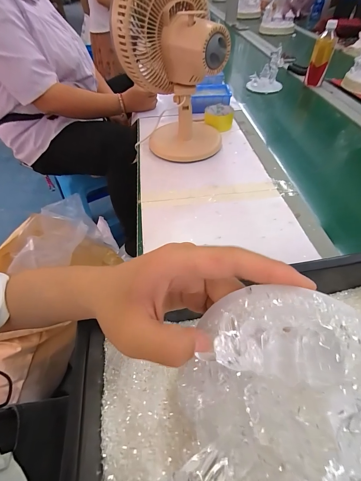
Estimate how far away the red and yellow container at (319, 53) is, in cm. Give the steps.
Opposite edges: (333, 19), (311, 87)
Actual size ≈ 24.6 cm
Size in the image = √((333 − 311)² + (87 − 19)²) = 71 px
Focal length ≈ 250 px
Distance = focal length × actual size ÷ size in the image = 250 × 24.6 ÷ 71 = 86.6 cm
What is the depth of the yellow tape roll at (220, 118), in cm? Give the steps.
Opposite edges: (204, 118), (233, 118)
Actual size ≈ 8.5 cm
Size in the image = 233 − 204 = 29 px
Distance = focal length × actual size ÷ size in the image = 250 × 8.5 ÷ 29 = 73.3 cm
